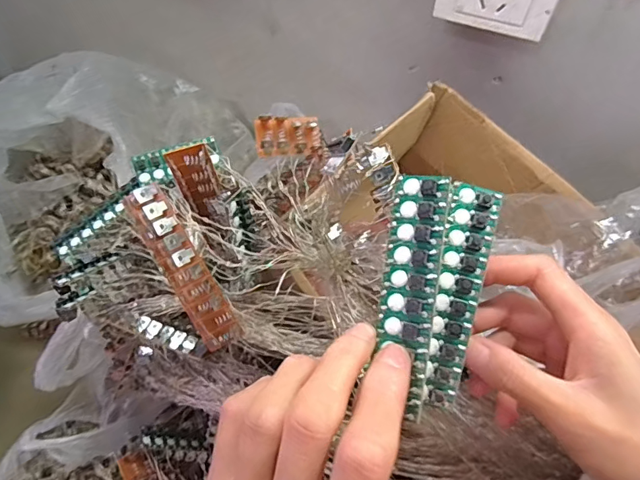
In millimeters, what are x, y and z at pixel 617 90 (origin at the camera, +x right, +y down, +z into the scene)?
(258, -129, 404)

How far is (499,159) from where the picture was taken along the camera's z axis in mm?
422

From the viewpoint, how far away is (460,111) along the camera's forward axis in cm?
41.2

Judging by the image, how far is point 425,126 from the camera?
0.443m

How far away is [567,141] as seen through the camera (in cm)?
46.0

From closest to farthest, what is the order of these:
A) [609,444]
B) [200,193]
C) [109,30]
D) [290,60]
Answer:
[609,444] → [200,193] → [290,60] → [109,30]

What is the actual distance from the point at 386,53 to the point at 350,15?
0.051 m

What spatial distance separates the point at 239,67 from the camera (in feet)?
1.877

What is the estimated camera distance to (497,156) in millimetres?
421

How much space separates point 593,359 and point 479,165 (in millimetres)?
272

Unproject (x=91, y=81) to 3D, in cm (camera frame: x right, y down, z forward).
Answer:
(-26.5, -18.4, 54.2)

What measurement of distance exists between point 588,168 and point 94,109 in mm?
528

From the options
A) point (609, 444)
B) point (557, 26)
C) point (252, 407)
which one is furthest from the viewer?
point (557, 26)

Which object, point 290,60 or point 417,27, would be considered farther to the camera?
point 290,60

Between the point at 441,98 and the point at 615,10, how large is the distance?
141 mm

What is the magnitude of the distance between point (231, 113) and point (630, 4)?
0.444 meters

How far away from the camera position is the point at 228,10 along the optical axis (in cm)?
50.8

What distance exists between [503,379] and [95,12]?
62.9 cm

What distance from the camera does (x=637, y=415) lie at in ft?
0.610

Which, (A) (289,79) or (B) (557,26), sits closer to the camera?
(B) (557,26)

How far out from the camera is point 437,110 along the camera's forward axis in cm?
42.5

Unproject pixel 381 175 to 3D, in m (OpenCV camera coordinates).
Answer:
(0.030, -0.032, 0.227)

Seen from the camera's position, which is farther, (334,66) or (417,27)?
(334,66)
